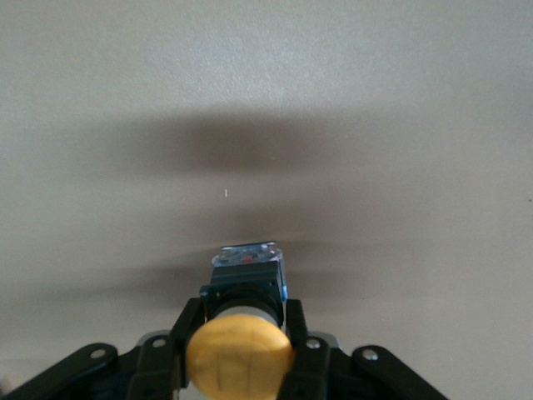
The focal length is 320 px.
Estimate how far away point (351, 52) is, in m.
0.159
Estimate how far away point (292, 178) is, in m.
0.175
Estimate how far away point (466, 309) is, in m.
0.199
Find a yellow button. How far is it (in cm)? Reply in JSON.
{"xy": [239, 359], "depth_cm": 11.2}
